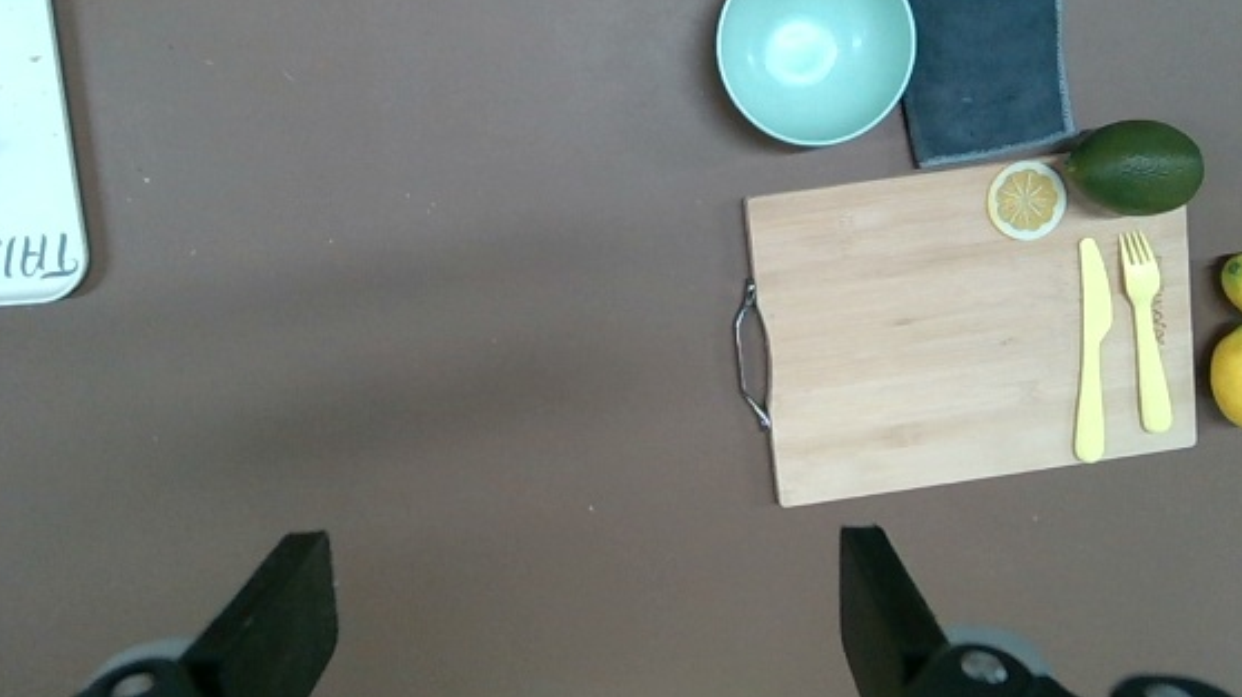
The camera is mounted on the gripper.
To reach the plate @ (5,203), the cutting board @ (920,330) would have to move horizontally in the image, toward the left.
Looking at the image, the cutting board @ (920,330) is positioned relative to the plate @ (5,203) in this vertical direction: down.
